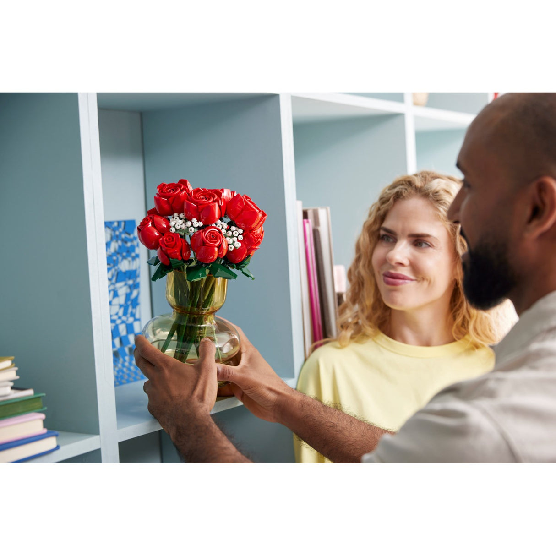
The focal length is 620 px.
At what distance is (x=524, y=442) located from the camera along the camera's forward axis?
27.1 inches

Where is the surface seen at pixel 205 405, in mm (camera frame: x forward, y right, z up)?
(1076, -125, -220)

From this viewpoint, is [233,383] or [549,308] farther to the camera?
[233,383]

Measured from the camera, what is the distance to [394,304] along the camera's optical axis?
1527 mm

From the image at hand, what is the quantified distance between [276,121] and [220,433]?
0.70 meters

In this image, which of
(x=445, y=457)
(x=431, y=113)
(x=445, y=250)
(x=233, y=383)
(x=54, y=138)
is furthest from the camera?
(x=431, y=113)

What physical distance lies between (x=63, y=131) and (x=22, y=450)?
0.51m

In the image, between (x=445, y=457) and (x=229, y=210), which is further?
(x=229, y=210)

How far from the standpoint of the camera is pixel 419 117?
6.32 ft

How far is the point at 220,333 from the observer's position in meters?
1.18

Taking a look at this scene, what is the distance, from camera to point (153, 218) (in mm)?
1098

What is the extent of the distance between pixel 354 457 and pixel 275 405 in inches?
7.5

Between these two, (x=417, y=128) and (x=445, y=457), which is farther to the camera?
(x=417, y=128)

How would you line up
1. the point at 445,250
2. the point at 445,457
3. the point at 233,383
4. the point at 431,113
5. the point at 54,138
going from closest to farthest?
the point at 445,457
the point at 54,138
the point at 233,383
the point at 445,250
the point at 431,113

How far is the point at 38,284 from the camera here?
1088mm

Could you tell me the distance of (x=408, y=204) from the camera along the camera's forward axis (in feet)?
5.12

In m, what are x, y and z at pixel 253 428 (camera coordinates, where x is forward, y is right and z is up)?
(1.54, -0.06, -0.37)

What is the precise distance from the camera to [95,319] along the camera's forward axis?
3.37 ft

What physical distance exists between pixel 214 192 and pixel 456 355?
82cm

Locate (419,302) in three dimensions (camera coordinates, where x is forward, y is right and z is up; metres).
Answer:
(1.54, 0.35, -0.06)

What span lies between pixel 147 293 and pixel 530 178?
3.63ft

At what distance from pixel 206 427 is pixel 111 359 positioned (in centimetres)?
20

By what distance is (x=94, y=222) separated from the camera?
102 cm
